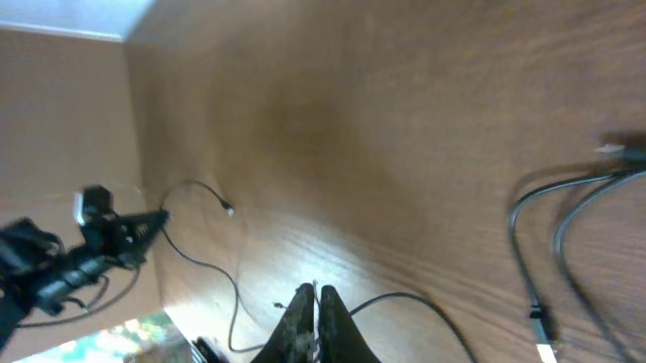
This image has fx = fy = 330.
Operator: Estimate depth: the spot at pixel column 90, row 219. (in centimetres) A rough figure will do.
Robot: ~48 cm
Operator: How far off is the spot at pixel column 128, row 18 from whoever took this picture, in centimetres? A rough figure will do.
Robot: ~78 cm
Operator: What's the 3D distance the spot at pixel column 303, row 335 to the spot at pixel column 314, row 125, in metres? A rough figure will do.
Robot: ~0.28 m
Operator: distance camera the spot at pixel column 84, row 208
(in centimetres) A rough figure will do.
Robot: ~49 cm
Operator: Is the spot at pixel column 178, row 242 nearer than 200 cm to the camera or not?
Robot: yes
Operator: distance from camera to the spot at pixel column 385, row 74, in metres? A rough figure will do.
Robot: ~0.26 m
